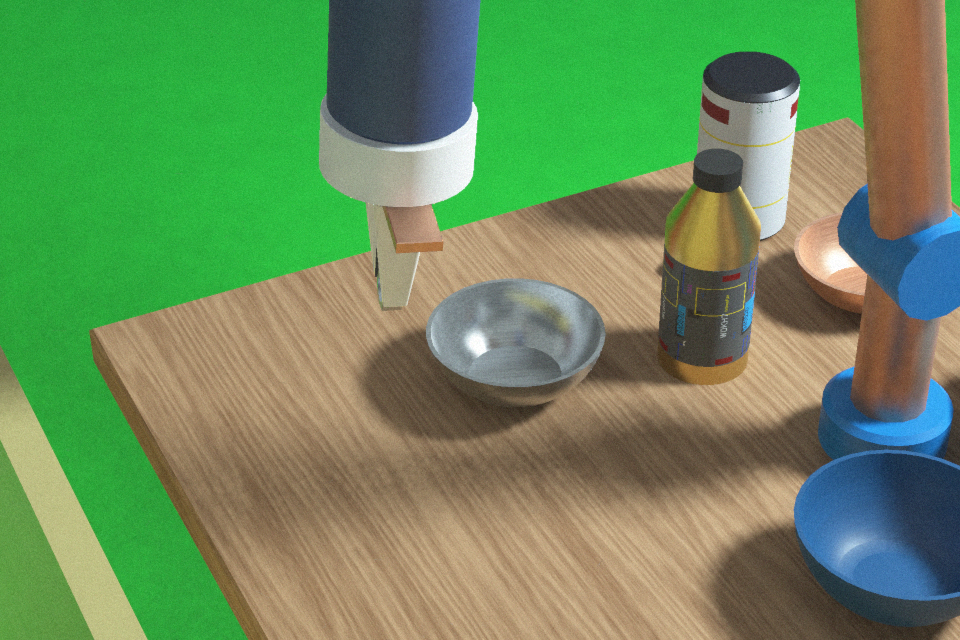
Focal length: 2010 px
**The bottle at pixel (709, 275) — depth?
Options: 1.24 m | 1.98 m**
1.24 m

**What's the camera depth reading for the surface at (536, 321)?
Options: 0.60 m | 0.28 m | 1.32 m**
1.32 m

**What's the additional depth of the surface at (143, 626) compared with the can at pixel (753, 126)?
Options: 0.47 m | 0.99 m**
0.99 m

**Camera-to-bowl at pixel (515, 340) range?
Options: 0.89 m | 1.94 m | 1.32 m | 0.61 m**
1.32 m

